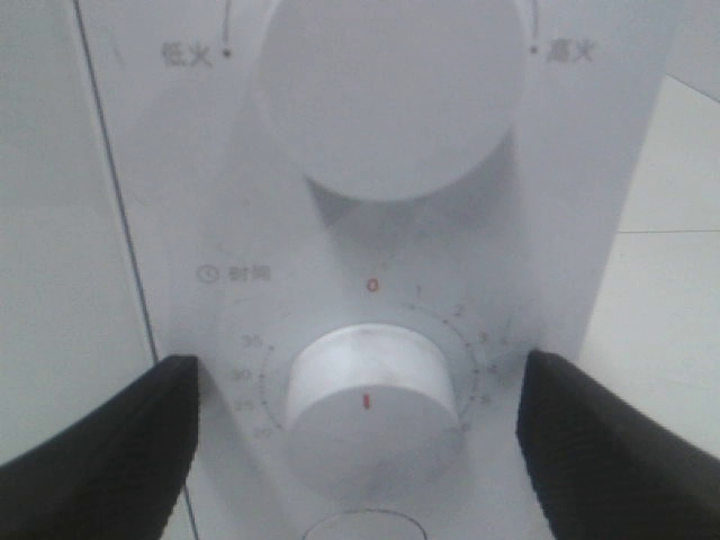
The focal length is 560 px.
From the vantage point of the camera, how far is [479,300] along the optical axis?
0.381ft

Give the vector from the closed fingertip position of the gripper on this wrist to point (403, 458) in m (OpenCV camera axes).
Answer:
(0.009, 0.012, -0.004)

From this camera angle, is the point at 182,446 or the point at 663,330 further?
the point at 663,330

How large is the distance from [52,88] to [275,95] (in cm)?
4.1

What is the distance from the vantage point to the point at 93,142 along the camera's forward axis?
9.6 centimetres

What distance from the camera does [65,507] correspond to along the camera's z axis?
6.7 cm

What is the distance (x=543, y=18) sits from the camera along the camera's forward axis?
0.09 m

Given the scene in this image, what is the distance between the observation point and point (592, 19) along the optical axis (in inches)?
3.48

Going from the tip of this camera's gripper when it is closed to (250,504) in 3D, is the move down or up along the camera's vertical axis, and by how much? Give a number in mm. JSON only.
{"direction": "down", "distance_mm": 36}

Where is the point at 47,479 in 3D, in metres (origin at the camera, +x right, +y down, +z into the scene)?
(-0.040, 0.029, 0.072)

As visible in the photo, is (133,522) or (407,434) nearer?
(133,522)

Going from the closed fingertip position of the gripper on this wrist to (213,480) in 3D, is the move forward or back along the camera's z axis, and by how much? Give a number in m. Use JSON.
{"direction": "forward", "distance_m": 0.023}

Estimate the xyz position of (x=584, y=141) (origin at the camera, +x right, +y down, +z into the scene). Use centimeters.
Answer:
(3.9, -1.9, 9.9)

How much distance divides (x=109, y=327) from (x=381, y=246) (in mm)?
60

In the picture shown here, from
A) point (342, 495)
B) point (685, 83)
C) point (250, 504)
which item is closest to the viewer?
point (342, 495)

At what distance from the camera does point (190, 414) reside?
0.11 m

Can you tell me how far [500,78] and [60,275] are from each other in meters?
0.09

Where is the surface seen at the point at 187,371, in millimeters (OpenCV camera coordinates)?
(-33, 24, 109)

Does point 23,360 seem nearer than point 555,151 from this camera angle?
No

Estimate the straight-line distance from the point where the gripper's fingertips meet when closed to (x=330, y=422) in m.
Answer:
0.01

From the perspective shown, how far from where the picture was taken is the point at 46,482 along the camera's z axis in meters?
0.07

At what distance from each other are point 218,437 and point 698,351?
273mm

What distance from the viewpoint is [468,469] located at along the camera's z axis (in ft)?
0.47

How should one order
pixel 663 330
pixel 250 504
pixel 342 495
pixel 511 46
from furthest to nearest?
pixel 663 330
pixel 250 504
pixel 342 495
pixel 511 46

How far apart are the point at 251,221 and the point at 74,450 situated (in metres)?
0.05

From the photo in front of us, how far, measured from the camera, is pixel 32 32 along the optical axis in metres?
0.09

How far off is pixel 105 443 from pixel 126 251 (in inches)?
1.54
